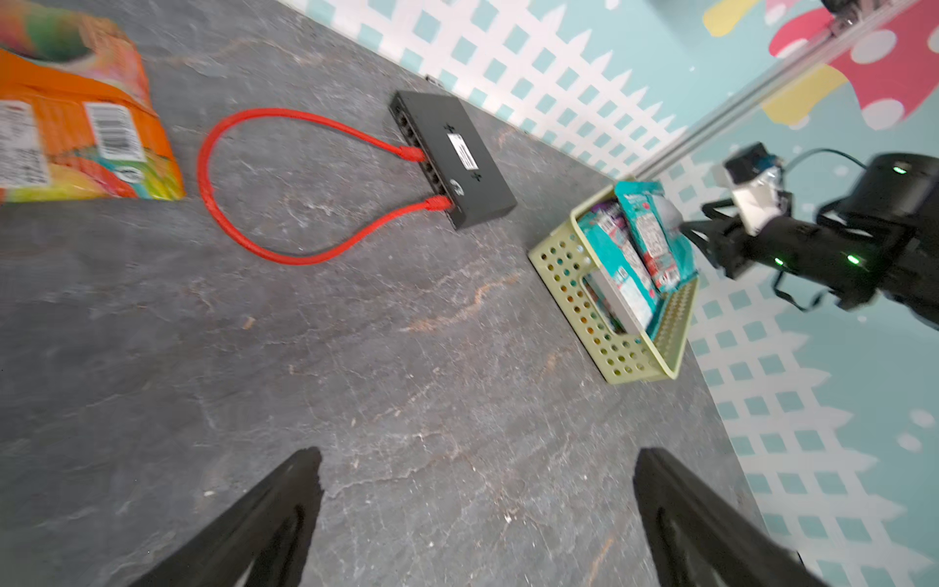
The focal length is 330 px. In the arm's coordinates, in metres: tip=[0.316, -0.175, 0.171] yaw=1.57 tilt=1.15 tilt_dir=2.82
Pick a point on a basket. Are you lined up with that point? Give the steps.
Basket: pixel (631, 357)
Going straight down, the gripper lands at: (325, 494)
Gap right in the picture ≈ 0.302 m
Gap up in the picture ≈ 0.133 m
Picture right, in the arm's axes = (cos(yaw), sin(yaw)) = (cos(1.57), sin(1.57)) = (0.001, 1.000)
Picture up, in the arm's axes = (-sin(yaw), cos(yaw)) = (-1.000, 0.001)
Move = gap right × picture right + gap up × picture up = 0.302 × (0.001, 1.000) + 0.133 × (-1.000, 0.001) = (-0.133, 0.302) m
Target = tip + move = (0.316, -0.175) + (-0.133, 0.302) = (0.183, 0.127) m
Distance to move = √((-0.133)² + 0.302²) = 0.330 m
Lined up (within 0.02 m)? 0.330 ≥ 0.02, so no
